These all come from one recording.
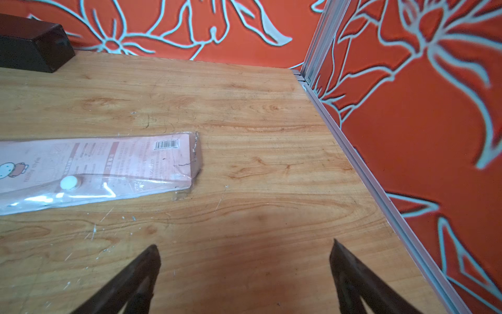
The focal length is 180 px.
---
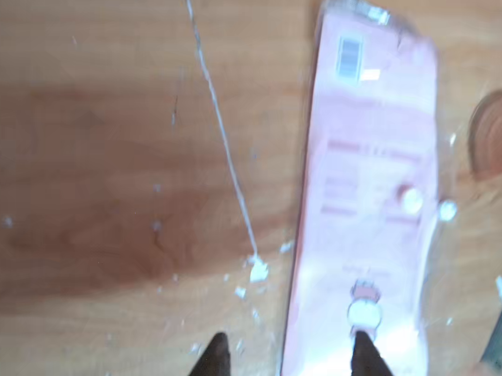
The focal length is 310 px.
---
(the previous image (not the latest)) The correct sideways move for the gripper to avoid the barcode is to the right.
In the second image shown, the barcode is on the right.
